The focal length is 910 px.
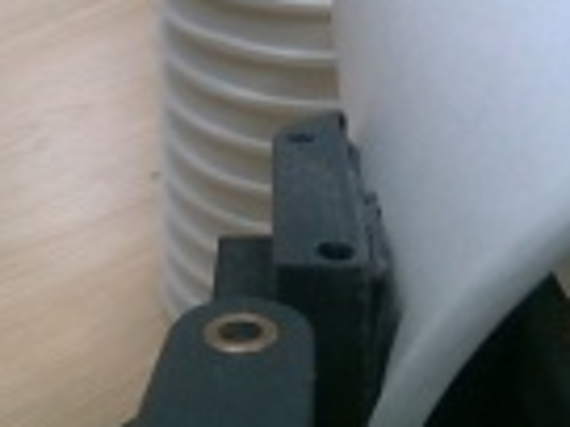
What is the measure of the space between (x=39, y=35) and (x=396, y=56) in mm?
376

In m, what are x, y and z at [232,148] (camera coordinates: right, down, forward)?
(-0.014, -0.018, 0.243)

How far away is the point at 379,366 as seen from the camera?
0.269ft

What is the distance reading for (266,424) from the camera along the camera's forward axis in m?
0.064

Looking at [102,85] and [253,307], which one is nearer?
[253,307]

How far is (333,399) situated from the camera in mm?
81

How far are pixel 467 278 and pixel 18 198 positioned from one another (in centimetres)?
30.1

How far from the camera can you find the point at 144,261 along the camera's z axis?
0.325 meters

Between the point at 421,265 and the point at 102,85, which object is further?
the point at 102,85

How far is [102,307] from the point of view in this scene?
1.005 ft

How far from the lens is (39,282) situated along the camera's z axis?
0.312 m

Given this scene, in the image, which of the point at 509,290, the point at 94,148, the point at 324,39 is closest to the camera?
the point at 509,290

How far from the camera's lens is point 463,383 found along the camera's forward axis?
0.264ft

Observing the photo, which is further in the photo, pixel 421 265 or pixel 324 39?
pixel 324 39

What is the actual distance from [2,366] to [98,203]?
0.085m

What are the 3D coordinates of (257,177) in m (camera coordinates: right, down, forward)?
(-0.007, -0.010, 0.244)

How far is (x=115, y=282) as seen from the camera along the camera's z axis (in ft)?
1.034

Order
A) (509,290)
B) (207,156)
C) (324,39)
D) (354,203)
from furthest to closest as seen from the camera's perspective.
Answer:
(207,156) → (324,39) → (354,203) → (509,290)

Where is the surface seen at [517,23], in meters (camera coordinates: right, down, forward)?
(0.022, -0.018, 0.086)

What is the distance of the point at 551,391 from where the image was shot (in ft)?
0.228

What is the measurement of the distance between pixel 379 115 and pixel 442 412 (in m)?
0.039

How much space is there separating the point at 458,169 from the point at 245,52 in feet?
0.482
